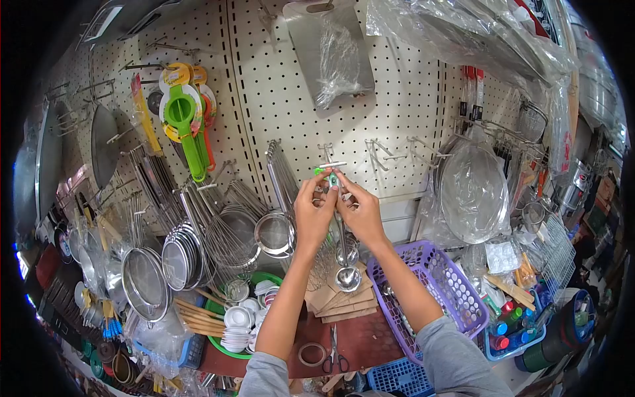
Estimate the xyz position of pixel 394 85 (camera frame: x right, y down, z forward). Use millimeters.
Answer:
(166, -278, 416)

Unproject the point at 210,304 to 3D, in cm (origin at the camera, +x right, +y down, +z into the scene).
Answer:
(-41.6, 37.7, 58.0)

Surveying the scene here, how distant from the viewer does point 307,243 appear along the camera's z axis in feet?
1.097

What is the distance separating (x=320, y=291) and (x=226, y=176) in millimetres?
424

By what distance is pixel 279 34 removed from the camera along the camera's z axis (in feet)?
1.043

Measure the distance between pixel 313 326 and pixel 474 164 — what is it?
0.776 m

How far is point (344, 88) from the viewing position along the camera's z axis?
0.372 metres

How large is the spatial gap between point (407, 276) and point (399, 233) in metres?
0.437

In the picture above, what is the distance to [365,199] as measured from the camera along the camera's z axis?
357 millimetres

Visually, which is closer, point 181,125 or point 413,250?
point 181,125

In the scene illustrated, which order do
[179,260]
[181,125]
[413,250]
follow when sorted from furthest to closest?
1. [413,250]
2. [179,260]
3. [181,125]

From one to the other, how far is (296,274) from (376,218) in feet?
0.569

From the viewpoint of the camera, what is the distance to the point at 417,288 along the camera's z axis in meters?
0.330

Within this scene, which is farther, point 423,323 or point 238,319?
point 238,319

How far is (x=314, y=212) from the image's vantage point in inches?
13.58

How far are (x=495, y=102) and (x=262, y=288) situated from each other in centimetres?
103.6

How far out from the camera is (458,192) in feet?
1.716

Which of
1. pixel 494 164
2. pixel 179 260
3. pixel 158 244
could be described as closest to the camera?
pixel 179 260

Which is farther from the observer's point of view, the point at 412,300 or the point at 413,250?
the point at 413,250

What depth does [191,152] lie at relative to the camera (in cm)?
31.6

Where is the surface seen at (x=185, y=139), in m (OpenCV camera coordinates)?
(-0.261, -0.112, 0.302)

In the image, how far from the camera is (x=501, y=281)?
0.563m

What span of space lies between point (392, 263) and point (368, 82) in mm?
374
